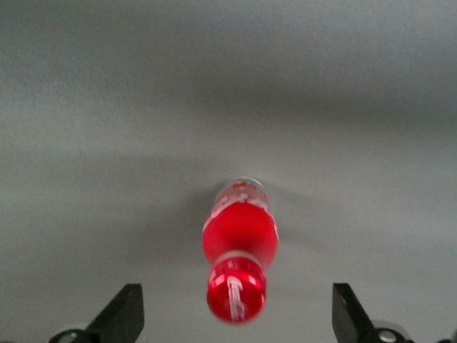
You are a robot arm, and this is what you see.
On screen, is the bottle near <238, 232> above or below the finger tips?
above
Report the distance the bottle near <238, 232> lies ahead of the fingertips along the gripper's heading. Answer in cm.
2.8
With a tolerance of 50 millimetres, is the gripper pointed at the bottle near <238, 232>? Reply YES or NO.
YES
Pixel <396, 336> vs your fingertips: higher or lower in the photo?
lower
